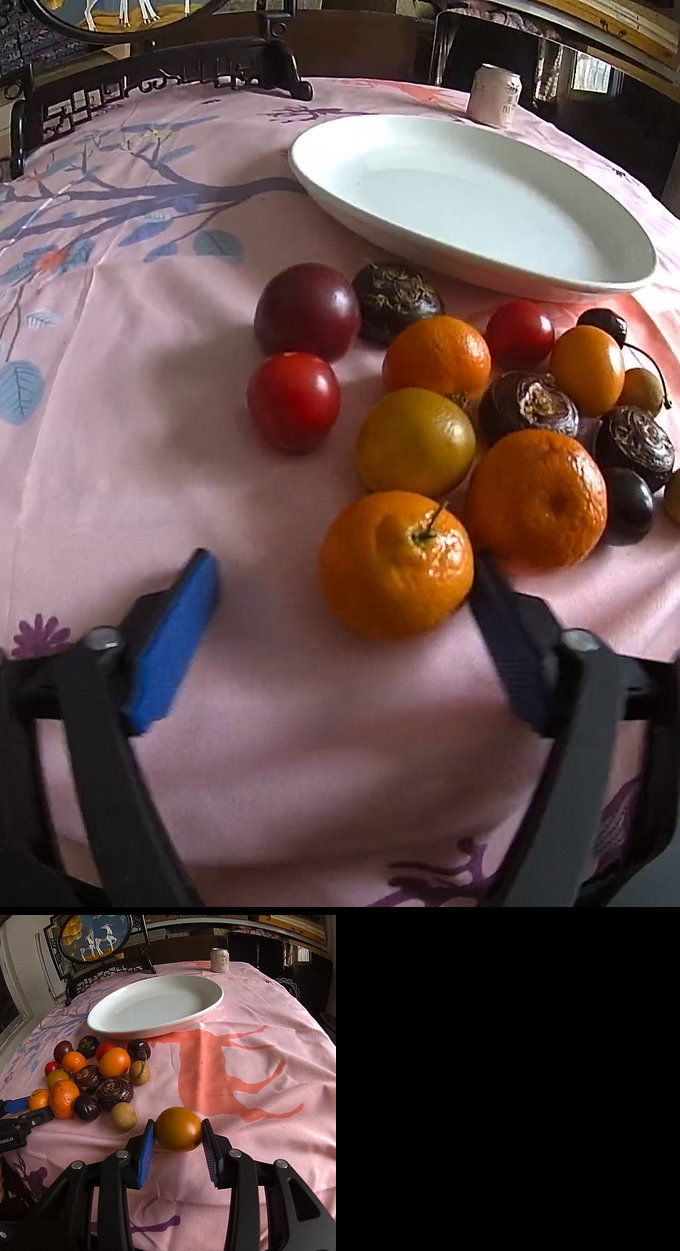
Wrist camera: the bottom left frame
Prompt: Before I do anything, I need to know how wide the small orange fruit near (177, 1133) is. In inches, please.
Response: That'd be about 1.3 inches.

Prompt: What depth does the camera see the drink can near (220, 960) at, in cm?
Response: That's 39.9 centimeters.

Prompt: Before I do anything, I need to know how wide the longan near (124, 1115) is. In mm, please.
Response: About 26 millimeters.

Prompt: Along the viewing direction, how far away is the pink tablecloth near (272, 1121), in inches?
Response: Its depth is about 4.8 inches.

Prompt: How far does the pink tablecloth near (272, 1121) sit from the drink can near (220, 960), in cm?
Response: roughly 52.7 centimeters

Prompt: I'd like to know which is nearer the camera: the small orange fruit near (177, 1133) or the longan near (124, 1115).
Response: The small orange fruit is the nearer one.

